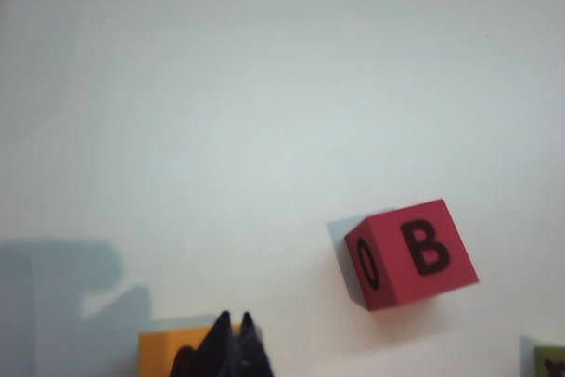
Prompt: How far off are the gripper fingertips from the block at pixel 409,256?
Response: 16.8 centimetres from the fingertips.

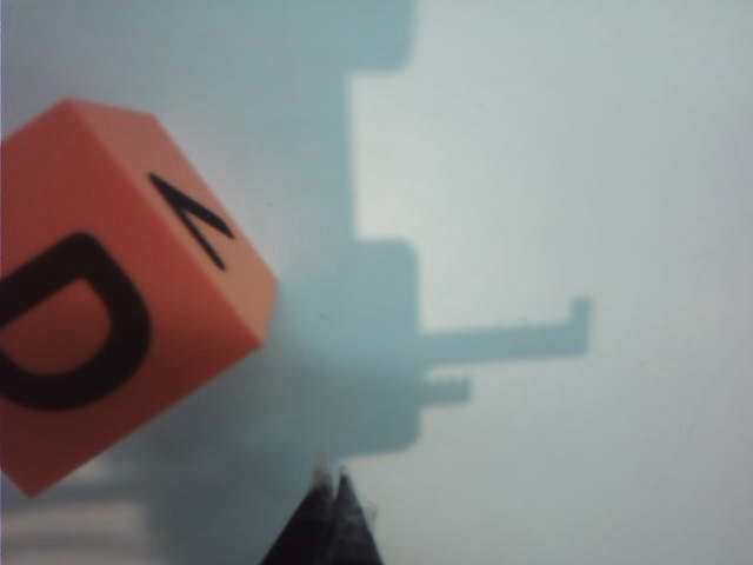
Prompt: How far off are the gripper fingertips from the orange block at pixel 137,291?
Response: 4.9 centimetres from the fingertips.

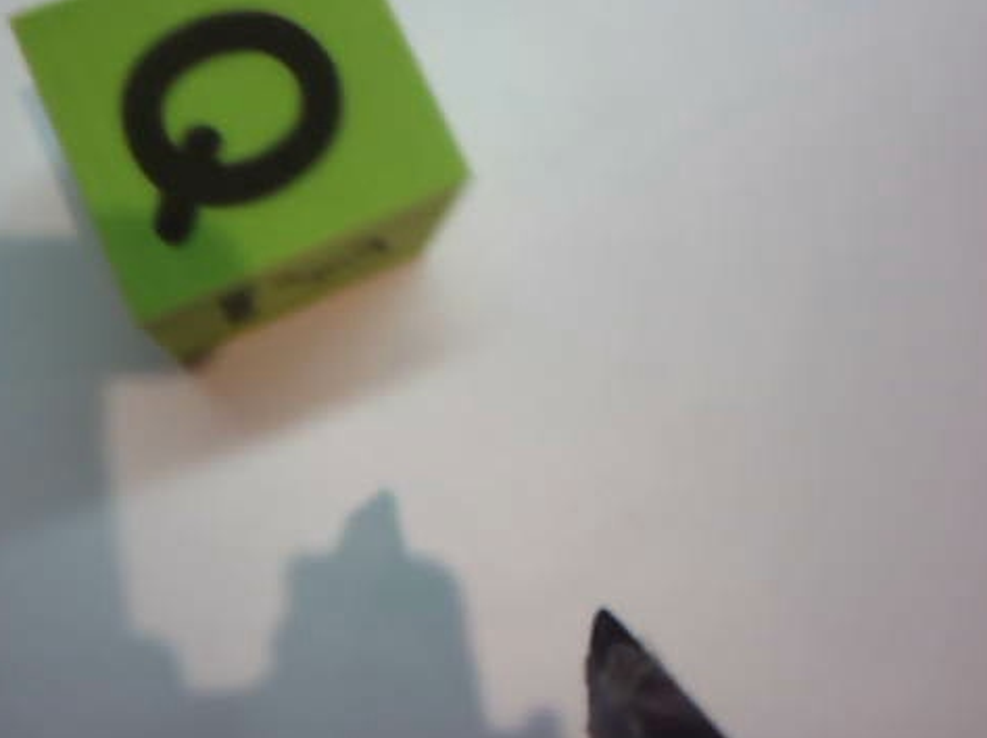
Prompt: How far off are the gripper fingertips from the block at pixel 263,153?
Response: 6.7 centimetres from the fingertips.

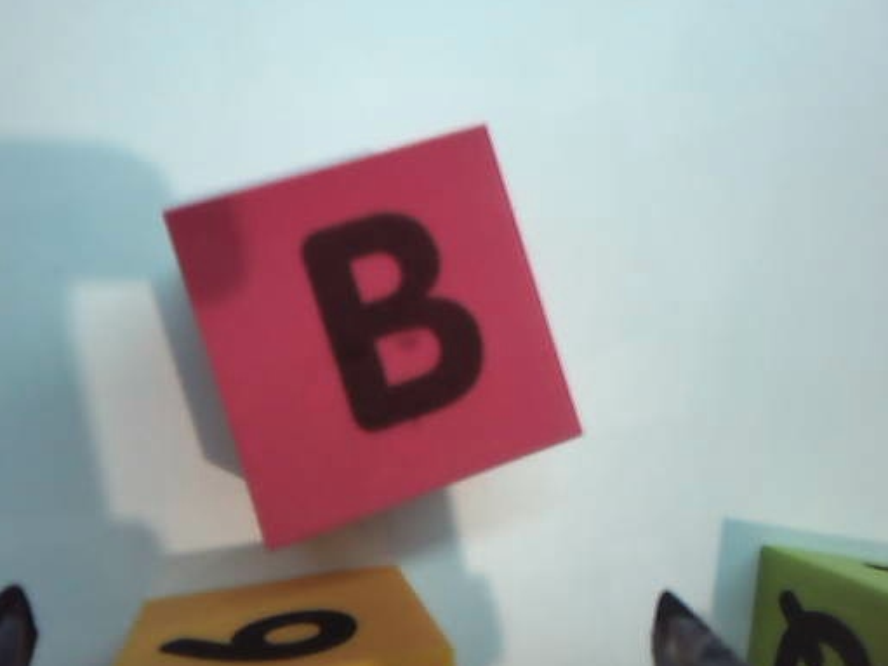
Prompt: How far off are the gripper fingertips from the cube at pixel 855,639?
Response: 10.9 centimetres from the fingertips.

